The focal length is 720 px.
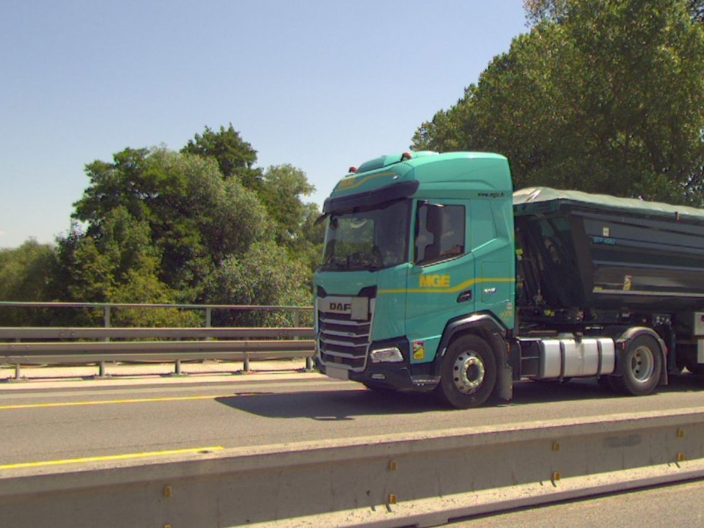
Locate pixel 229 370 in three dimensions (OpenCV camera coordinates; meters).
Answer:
(-2.24, 1.87, 13.10)

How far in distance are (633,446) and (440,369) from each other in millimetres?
4390

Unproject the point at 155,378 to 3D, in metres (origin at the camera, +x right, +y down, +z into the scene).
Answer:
(-3.30, 1.84, 12.01)

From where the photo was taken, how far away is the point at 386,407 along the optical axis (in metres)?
9.71

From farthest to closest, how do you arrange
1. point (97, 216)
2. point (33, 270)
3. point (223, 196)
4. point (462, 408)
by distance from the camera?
point (223, 196), point (33, 270), point (97, 216), point (462, 408)

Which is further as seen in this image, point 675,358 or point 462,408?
point 675,358

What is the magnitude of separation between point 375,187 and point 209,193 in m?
45.4

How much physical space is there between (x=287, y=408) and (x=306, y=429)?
1562mm

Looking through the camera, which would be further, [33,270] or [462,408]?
[33,270]

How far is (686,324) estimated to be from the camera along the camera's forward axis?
13.5m

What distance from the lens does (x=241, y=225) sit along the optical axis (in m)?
55.4

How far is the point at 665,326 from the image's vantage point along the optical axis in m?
13.7

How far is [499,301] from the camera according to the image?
10.7 meters

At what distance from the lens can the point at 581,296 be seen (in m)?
12.3

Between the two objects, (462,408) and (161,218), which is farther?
(161,218)

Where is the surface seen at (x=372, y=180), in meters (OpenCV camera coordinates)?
(0.30, -1.20, 10.95)

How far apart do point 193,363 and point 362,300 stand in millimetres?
4784

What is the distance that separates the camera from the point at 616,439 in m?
5.90

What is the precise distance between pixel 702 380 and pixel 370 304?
7.50 m

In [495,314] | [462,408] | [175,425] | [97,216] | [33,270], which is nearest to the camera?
[175,425]

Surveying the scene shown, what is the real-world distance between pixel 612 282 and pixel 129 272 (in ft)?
133

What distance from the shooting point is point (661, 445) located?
6196 mm

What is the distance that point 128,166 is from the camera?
5143 cm
